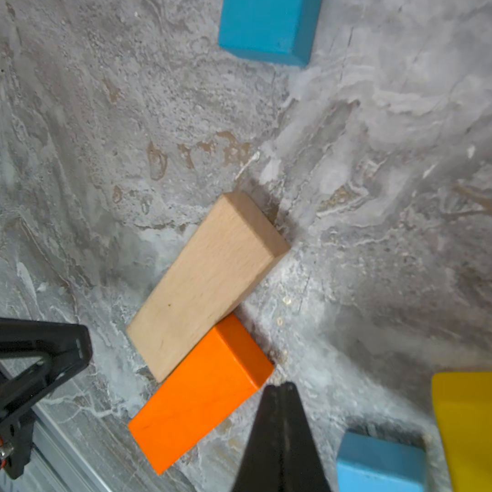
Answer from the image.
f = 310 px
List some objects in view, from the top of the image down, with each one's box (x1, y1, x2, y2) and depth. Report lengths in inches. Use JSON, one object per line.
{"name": "wooden block", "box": [127, 192, 289, 382], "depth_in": 4.4}
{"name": "orange block", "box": [128, 314, 273, 475], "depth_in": 4.8}

